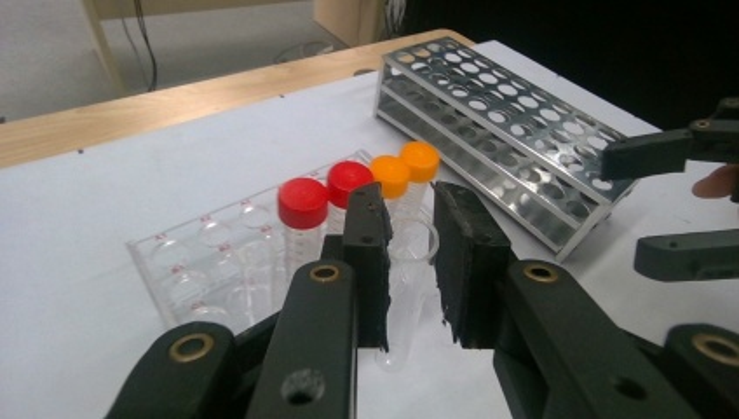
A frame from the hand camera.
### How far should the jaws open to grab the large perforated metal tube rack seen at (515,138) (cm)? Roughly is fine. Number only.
12

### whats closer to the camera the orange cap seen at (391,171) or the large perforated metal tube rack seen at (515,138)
orange cap

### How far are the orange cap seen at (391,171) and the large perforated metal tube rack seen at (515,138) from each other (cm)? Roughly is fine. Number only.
17

